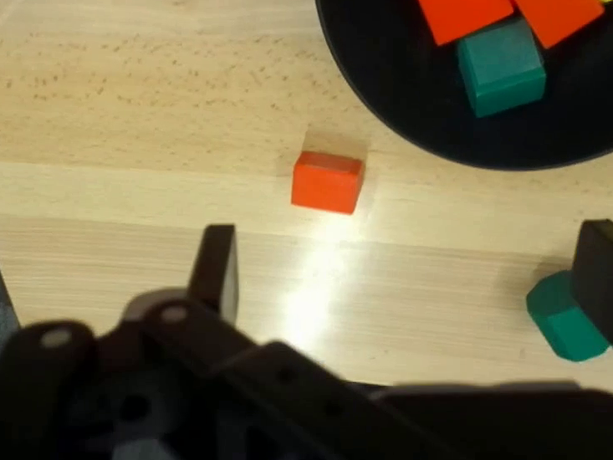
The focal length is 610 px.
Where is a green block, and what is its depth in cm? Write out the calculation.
Position in the image: (500, 62)
Endpoints: (489, 27), (513, 106)
Apparent size = sqrt((513 - 489)^2 + (106 - 27)^2) = 83 px
True size ≈ 3.8 cm
Distance from the camera = focal length * true size / apparent size = 610 * 3.8 / 83 = 27.9 cm
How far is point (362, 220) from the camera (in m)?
0.381
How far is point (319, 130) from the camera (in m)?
0.356
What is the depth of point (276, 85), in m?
0.347
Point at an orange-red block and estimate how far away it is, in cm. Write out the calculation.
Position in the image: (329, 175)
Endpoints: (293, 176), (361, 187)
Apparent size = sqrt((361 - 293)^2 + (187 - 176)^2) = 69 px
True size ≈ 3.9 cm
Distance from the camera = focal length * true size / apparent size = 610 * 3.9 / 69 = 34.5 cm
